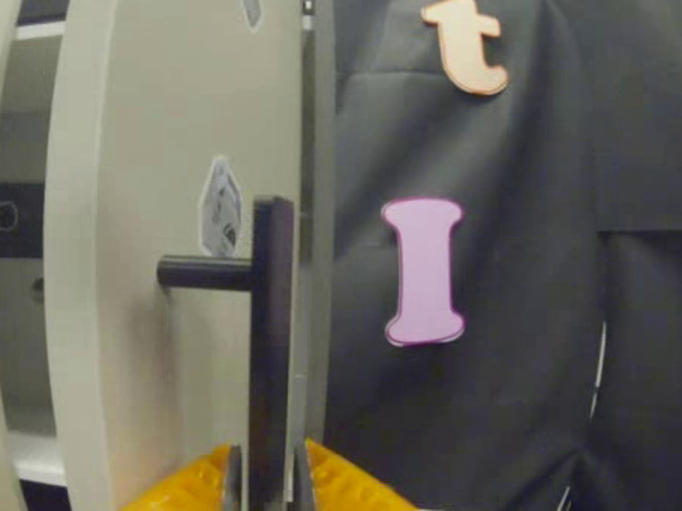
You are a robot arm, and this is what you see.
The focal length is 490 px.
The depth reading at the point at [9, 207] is 573 mm.
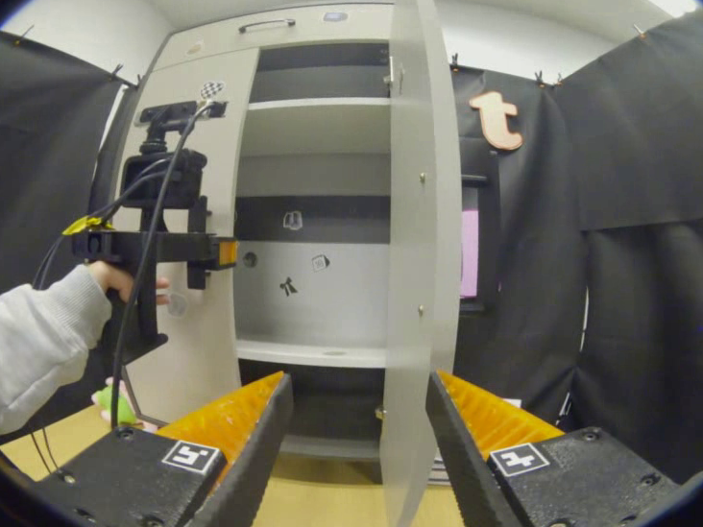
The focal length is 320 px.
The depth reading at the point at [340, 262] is 721 mm.
